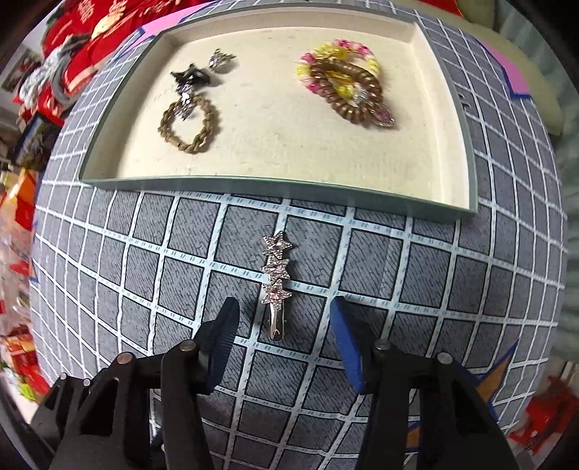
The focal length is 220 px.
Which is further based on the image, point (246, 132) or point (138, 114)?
point (138, 114)

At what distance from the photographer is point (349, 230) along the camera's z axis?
0.417 feet

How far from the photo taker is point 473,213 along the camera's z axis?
0.085 m

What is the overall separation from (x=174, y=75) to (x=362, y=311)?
0.762 ft

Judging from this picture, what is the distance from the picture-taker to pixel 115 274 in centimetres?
14.8

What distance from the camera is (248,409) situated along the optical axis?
126 mm

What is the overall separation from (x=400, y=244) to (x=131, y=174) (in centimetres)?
21.3

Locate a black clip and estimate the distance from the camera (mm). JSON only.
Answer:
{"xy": [190, 76], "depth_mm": 135}

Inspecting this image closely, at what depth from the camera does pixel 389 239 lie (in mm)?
124

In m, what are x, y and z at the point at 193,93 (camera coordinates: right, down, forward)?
(-0.077, -0.131, 0.145)

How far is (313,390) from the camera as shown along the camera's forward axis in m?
0.122

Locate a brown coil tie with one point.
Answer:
(347,92)

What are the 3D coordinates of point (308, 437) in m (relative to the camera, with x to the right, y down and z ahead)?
(0.018, 0.139, 0.118)

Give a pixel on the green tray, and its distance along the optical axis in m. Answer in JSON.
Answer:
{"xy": [275, 186], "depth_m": 0.109}

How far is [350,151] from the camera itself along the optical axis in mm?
128

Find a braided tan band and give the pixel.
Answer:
[190,124]

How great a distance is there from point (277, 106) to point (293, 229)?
0.091m

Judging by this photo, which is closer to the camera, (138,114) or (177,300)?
(177,300)

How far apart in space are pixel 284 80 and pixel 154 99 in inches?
5.15

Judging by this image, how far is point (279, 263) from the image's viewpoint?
0.126 metres
